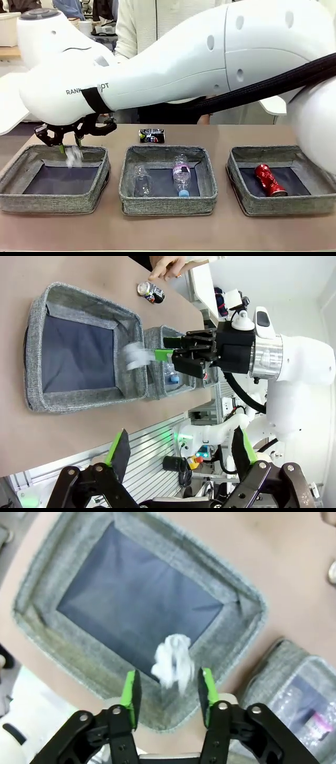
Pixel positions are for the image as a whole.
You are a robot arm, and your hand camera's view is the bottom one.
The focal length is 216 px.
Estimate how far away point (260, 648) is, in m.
0.31
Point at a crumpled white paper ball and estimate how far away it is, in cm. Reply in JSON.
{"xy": [172, 658], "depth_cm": 29.8}
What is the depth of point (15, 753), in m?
0.29
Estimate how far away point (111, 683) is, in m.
0.30
